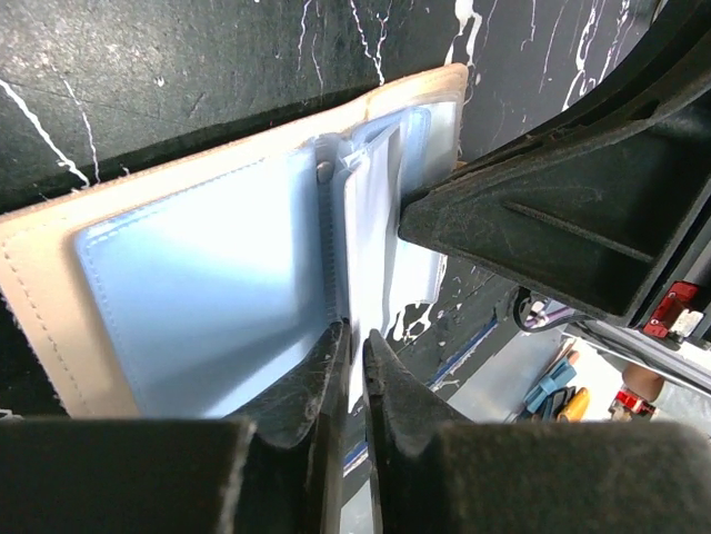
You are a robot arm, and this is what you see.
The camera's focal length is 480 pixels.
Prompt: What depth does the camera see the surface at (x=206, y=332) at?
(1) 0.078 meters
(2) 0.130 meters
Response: 2

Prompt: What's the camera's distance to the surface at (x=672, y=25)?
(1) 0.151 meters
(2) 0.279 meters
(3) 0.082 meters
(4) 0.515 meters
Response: 1

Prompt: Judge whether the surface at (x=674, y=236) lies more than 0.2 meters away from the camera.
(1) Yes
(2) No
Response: 2

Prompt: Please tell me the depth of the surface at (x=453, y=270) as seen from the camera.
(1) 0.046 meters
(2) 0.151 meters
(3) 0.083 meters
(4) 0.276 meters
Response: 4

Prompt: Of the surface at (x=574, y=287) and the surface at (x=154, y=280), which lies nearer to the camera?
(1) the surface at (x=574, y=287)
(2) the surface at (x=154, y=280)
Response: 2

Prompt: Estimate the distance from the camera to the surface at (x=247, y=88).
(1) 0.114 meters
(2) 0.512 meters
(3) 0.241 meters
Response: 1

